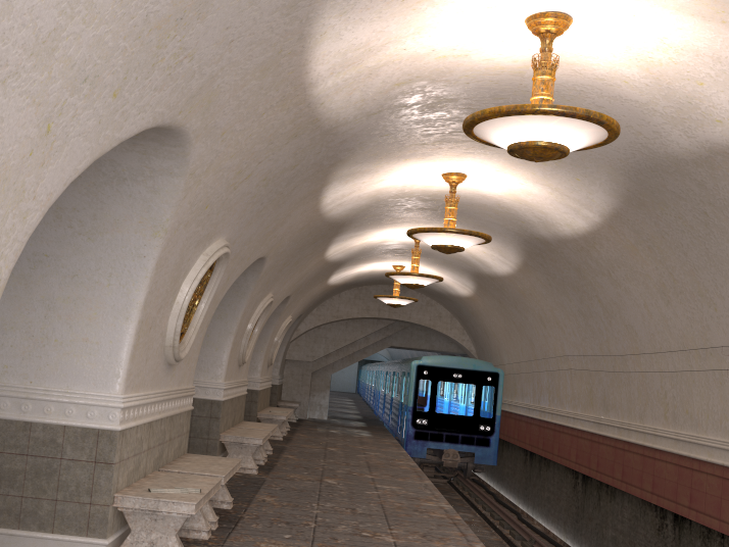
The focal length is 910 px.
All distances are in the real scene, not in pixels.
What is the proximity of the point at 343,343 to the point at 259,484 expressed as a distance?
47.6 ft

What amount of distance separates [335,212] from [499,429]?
421 inches

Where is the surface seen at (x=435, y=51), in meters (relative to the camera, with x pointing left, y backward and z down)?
(-0.50, -6.60, -1.59)

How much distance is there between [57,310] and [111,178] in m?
1.20

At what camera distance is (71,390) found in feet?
21.1

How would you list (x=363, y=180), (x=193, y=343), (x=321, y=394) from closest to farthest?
1. (x=193, y=343)
2. (x=363, y=180)
3. (x=321, y=394)

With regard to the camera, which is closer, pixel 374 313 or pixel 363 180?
pixel 363 180

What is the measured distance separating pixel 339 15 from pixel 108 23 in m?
2.05

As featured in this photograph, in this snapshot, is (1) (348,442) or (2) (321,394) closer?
(1) (348,442)

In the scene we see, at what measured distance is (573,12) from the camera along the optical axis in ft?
19.7

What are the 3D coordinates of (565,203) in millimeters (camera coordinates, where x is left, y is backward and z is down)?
(-2326, -10737, -810)

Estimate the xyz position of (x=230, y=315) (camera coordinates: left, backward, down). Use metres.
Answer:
(1.85, -12.37, 0.58)

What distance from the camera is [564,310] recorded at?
1464 cm

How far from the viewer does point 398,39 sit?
242 inches

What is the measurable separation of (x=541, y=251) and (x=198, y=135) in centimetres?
862

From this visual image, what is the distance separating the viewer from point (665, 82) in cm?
674

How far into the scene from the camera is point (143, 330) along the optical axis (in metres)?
6.74

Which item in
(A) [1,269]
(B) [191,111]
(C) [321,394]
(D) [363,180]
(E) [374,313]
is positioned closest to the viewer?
(A) [1,269]

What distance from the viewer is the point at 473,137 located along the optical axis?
6276 mm

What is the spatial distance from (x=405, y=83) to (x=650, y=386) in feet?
20.6

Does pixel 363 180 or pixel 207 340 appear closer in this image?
pixel 363 180

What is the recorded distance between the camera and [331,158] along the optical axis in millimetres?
8769

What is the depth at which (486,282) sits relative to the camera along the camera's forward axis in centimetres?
1806
